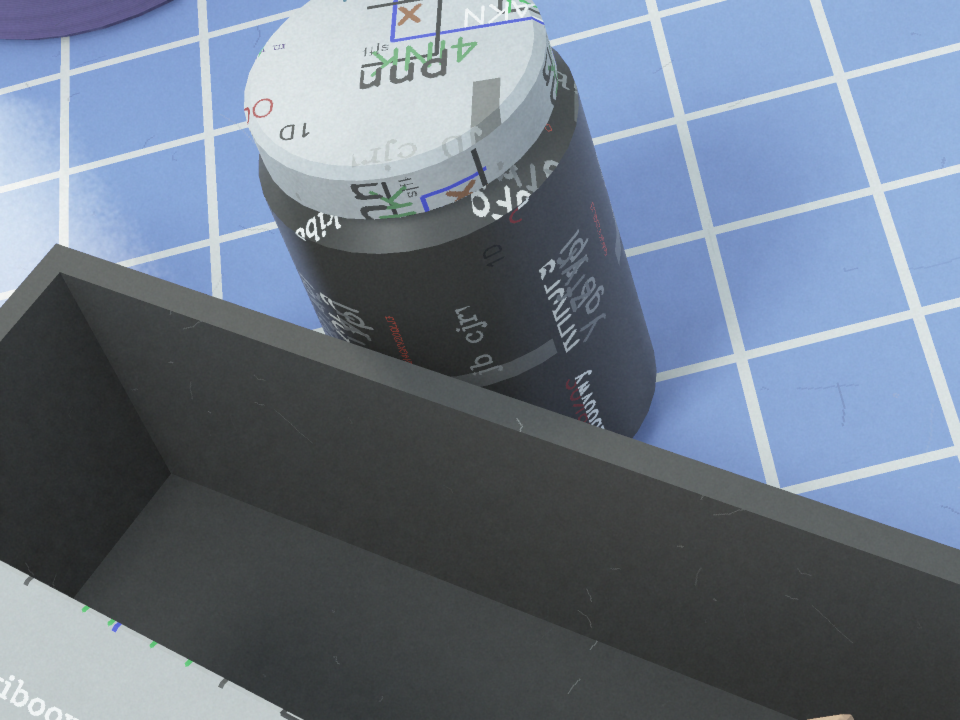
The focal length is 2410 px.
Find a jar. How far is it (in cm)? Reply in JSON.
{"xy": [451, 200], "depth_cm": 47.0}
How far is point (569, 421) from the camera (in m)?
0.457
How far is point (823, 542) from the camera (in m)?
0.427
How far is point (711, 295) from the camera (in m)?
0.571
